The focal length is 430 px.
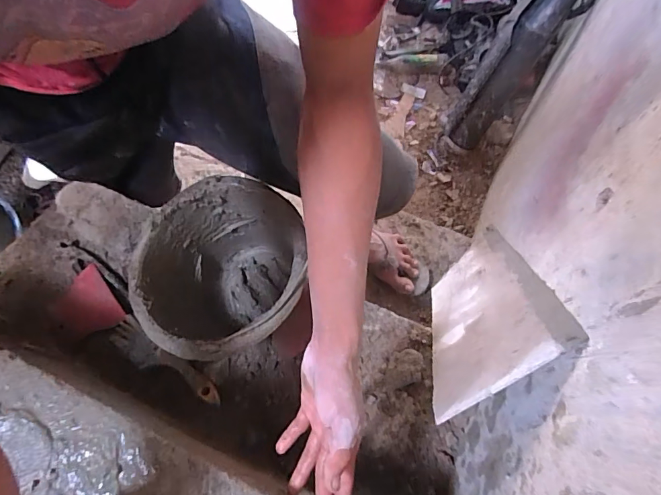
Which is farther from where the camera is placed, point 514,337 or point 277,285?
point 277,285

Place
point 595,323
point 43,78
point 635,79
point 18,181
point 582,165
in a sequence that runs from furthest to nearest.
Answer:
point 18,181 > point 582,165 > point 635,79 > point 43,78 > point 595,323

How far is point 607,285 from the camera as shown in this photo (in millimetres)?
428

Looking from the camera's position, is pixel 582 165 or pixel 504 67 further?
pixel 504 67

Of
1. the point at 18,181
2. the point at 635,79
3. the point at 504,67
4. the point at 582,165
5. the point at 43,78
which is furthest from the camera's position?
the point at 18,181

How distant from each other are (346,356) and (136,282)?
344 mm

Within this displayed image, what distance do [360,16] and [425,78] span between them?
1.299m

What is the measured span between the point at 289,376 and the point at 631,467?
46.9cm

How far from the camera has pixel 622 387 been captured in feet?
1.100

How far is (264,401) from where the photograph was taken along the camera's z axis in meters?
0.660

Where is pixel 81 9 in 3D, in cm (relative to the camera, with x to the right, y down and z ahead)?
(-16.1, -15.5, 27.2)

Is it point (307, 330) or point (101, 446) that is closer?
point (101, 446)

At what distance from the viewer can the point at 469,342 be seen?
0.577 m

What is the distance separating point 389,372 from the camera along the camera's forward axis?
2.189 feet

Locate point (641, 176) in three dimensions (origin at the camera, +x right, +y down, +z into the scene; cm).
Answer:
(32.2, -7.4, 44.7)

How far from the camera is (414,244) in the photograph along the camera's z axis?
1.027 metres

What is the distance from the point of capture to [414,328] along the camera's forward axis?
28.17 inches

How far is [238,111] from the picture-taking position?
520 millimetres

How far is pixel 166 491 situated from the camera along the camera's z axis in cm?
42.9

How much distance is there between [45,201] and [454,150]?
1.343 meters

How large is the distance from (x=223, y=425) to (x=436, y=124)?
1223 mm

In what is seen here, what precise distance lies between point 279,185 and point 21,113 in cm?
36.5

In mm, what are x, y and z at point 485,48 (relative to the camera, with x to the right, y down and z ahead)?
(547, -705, 1512)
